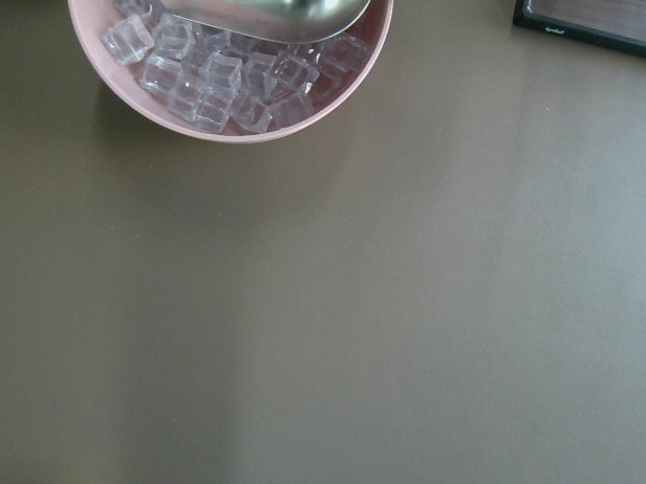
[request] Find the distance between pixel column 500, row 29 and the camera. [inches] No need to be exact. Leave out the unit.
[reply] 16
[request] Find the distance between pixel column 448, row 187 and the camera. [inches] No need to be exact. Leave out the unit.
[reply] 16
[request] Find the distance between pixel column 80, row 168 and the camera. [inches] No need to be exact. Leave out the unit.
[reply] 15
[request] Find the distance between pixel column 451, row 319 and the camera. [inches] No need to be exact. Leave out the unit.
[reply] 15
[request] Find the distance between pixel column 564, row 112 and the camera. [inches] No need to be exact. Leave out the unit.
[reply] 16
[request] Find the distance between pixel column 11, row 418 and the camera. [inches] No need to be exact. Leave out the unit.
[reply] 15
